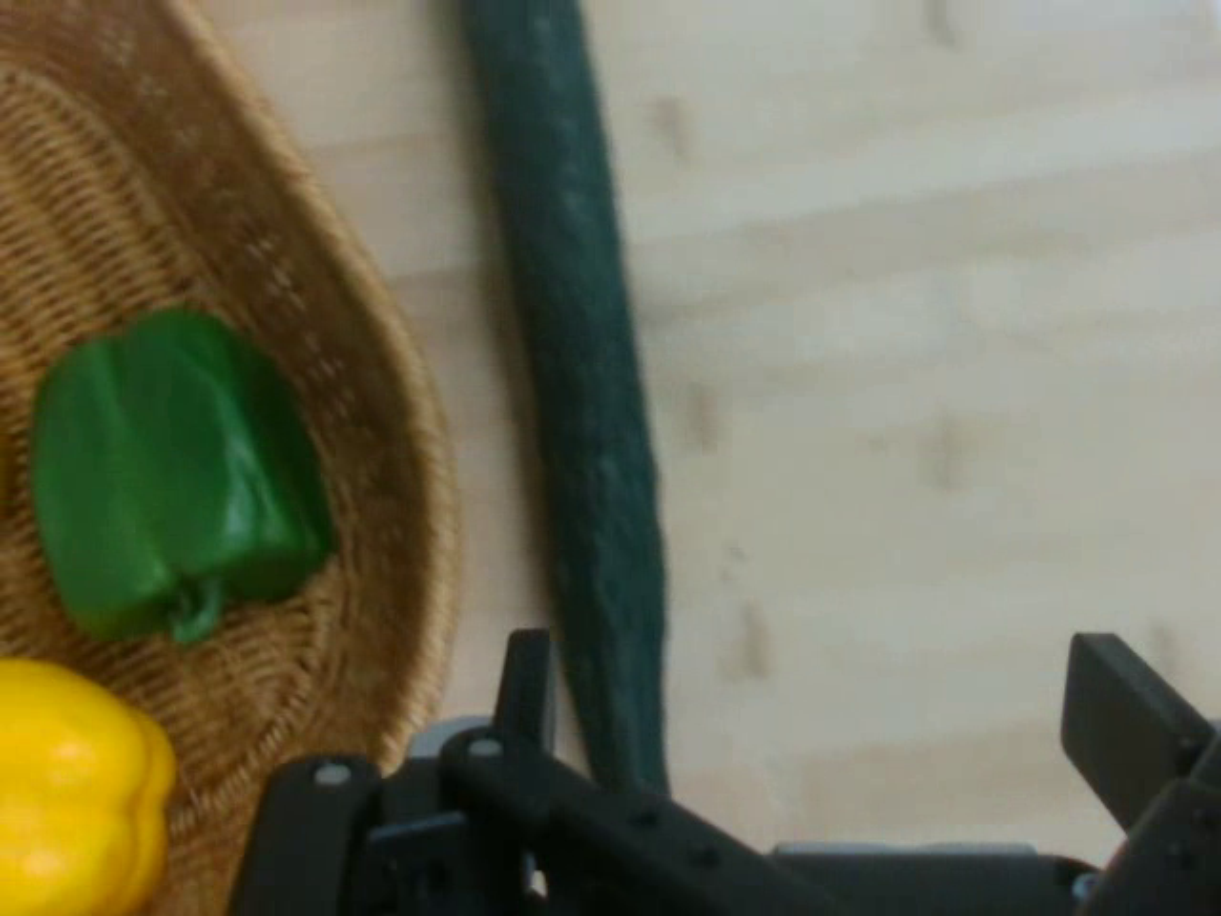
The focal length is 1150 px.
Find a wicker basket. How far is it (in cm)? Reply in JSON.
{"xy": [155, 189], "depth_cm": 37.1}
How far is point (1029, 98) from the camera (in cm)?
37.7
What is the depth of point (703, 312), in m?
0.352
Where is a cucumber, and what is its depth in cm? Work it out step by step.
Position in the image: (527, 42)
Edge pixels: (537, 400), (641, 384)
Size in the image = sqrt((641 - 537)^2 + (400 - 384)^2) = 105 px
Real size: about 3.2 cm
Depth = focal length * real size / size in the image = 1150 * 3.2 / 105 = 35.0 cm
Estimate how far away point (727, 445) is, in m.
0.338
